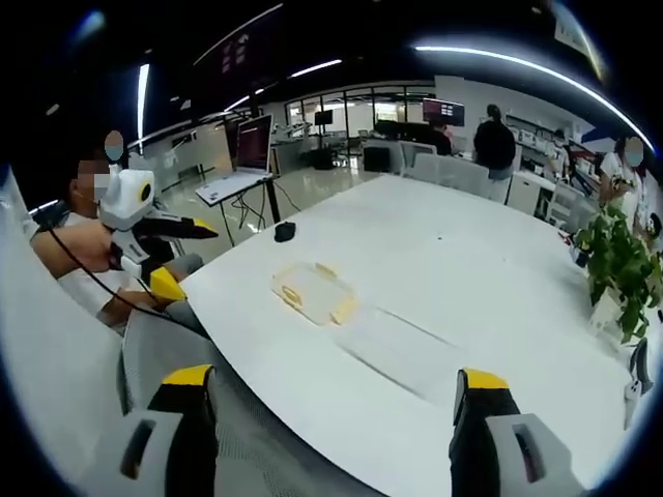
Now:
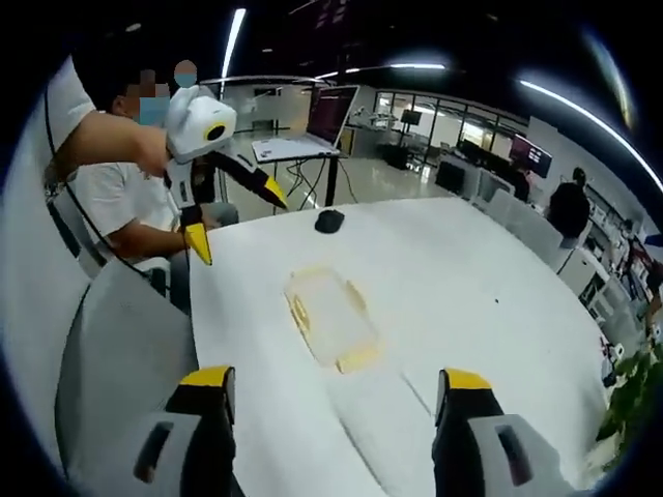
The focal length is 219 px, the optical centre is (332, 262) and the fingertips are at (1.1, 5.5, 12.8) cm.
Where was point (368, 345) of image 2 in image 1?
[349, 299]
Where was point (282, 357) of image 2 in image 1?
[290, 331]
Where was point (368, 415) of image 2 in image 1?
[368, 343]
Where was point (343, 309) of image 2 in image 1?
[320, 283]
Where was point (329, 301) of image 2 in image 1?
[309, 283]
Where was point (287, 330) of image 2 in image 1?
[285, 313]
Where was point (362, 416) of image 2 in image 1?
[363, 345]
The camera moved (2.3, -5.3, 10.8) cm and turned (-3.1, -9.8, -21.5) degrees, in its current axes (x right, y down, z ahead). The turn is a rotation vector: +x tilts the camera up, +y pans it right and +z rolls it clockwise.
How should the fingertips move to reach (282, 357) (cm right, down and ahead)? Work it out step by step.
Same point in image 1: (290, 331)
Lens distortion: too large to triangulate
Estimated depth ≈ 27.6 cm
Right of the camera ≈ -6.9 cm
Down from the camera ≈ 13.1 cm
From the fingertips = (right, down, depth) − fingertips = (-6.9, 13.1, 27.6) − (1.1, 5.5, 12.8) = (-8.0, 7.6, 14.8) cm
Between the fingers? no
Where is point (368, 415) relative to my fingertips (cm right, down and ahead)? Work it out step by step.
Same point in image 1: (368, 343)
Lens distortion: too large to triangulate
Estimated depth ≈ 22.3 cm
Right of the camera ≈ 4.5 cm
Down from the camera ≈ 19.2 cm
From the fingertips = (right, down, depth) − fingertips = (4.5, 19.2, 22.3) − (1.1, 5.5, 12.8) = (3.4, 13.7, 9.5) cm
Between the fingers? no
